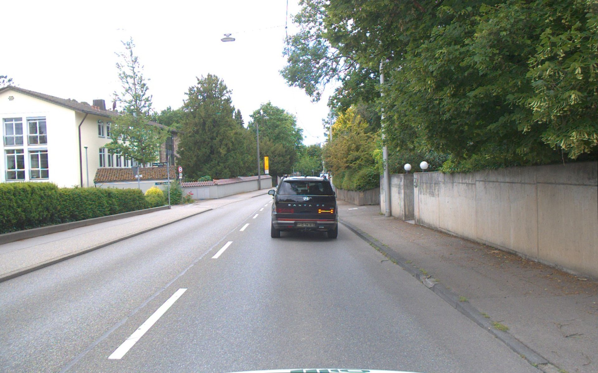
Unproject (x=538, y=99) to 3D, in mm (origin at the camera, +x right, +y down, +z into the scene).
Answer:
(2259, -769, 4850)

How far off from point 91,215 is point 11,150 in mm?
30416

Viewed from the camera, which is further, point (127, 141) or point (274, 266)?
point (127, 141)

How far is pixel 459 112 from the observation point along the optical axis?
7.09 meters

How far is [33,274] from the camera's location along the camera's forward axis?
9.98m

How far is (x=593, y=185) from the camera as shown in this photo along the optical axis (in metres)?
6.88

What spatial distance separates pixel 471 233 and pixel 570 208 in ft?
13.6

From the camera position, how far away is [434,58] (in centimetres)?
685

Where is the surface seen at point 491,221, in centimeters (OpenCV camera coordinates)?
(387, 76, 1041)

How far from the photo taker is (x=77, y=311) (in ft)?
21.3

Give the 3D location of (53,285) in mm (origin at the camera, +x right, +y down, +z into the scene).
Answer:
(-4319, 1683, 8658)

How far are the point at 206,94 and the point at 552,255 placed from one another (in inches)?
2170

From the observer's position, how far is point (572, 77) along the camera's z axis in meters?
4.62

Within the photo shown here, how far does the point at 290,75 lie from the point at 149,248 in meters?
11.5

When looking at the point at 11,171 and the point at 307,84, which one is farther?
the point at 11,171

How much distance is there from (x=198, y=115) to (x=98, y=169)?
1447 cm

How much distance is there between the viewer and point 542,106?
4845 mm

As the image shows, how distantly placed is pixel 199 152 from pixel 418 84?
56.7 m

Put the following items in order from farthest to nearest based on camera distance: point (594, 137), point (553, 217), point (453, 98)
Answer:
point (553, 217) → point (453, 98) → point (594, 137)

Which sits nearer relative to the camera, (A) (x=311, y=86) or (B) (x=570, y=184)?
(B) (x=570, y=184)

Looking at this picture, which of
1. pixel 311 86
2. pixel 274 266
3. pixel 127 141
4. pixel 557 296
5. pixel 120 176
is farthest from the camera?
pixel 127 141

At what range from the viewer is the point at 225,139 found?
58.9 metres

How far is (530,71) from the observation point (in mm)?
5235
